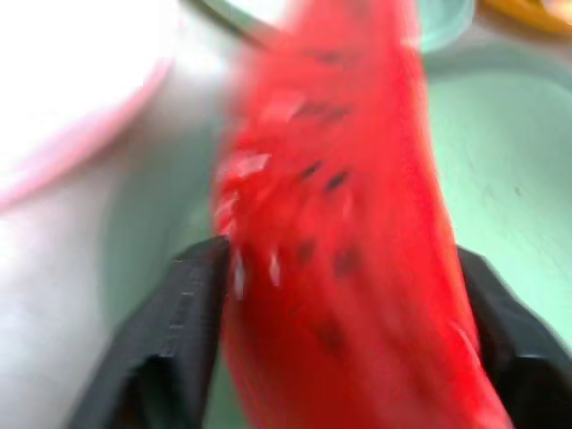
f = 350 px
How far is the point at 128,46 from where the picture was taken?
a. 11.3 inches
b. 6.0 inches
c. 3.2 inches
b
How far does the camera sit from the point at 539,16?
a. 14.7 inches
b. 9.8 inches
b
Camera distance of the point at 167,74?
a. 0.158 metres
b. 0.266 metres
a
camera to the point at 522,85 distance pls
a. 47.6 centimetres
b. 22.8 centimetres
b
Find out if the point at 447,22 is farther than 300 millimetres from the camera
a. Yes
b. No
b
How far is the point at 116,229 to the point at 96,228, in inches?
0.3 inches
